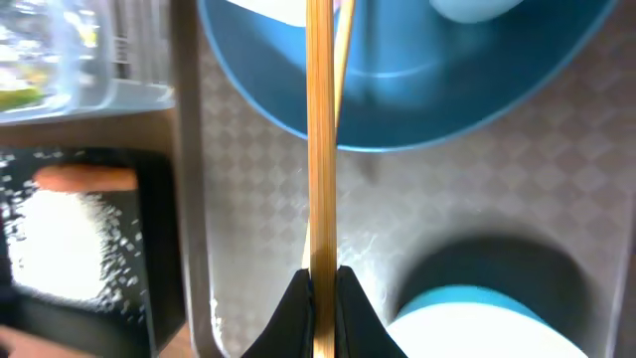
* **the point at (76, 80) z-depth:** 6.7 inches
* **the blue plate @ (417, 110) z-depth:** 7.1 inches
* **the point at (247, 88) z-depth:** 7.2 inches
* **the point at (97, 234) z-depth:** 12.3 inches
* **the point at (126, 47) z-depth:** 7.9 inches
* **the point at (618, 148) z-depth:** 6.5 inches
